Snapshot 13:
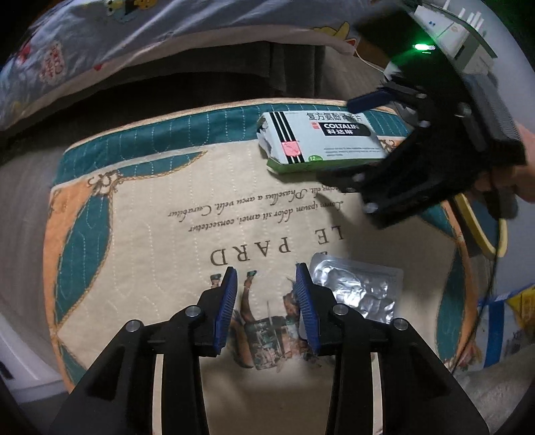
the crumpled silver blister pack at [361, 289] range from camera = 6 in
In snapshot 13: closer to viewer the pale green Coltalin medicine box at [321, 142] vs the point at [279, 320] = The point at [279, 320]
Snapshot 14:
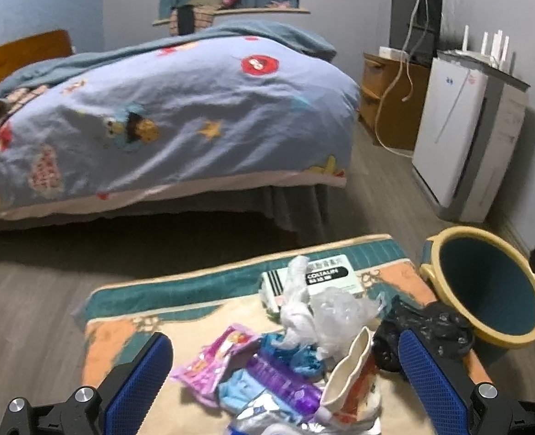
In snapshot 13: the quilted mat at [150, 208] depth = 6 in
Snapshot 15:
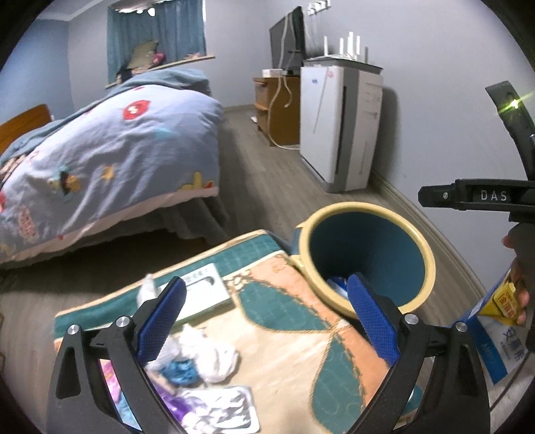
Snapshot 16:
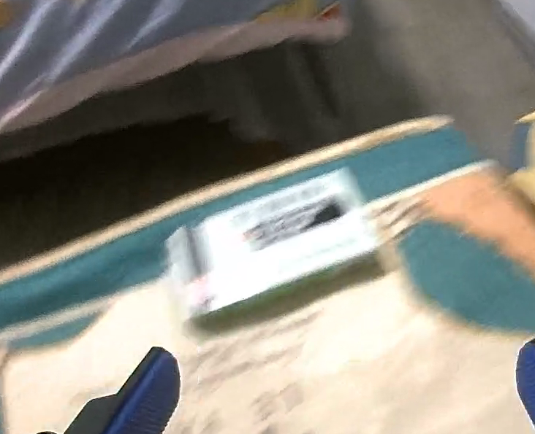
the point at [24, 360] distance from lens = 11 in
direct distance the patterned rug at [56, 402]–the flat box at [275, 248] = 7 in
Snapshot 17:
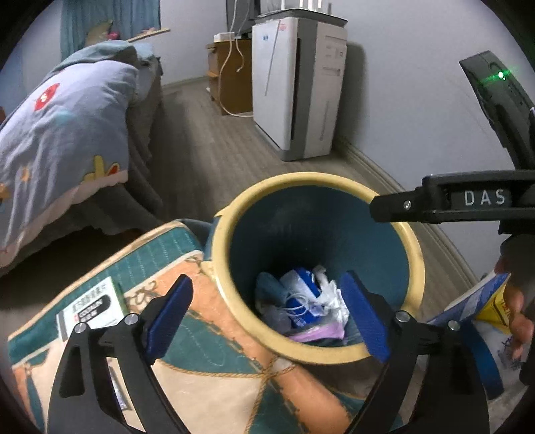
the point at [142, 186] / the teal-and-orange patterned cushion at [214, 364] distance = 17 in
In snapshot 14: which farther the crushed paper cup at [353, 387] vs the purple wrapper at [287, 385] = The purple wrapper
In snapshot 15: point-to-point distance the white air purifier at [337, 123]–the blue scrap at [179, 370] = 34 in
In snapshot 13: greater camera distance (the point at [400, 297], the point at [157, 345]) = The point at [400, 297]
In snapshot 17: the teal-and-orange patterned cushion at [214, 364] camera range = 6 in
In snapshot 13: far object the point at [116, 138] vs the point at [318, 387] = The point at [116, 138]
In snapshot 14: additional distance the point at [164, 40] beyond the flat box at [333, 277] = 15 in
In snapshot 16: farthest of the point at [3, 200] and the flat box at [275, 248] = The point at [3, 200]
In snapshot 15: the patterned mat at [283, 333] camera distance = 10 in
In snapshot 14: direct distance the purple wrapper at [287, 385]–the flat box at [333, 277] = 7 in
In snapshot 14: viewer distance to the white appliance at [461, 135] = 30 in
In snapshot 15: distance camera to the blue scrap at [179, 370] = 7 in
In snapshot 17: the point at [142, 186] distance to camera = 17 in
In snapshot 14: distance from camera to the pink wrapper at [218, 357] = 11 in
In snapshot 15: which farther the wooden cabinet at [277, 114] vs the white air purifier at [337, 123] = The wooden cabinet
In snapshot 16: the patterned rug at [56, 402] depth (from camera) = 10 in
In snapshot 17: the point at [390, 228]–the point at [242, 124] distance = 41 in
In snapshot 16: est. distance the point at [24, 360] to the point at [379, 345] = 10 in
